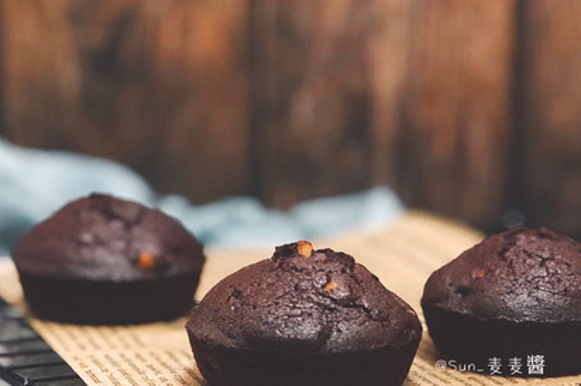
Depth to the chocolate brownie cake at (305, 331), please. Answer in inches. 20.8 inches
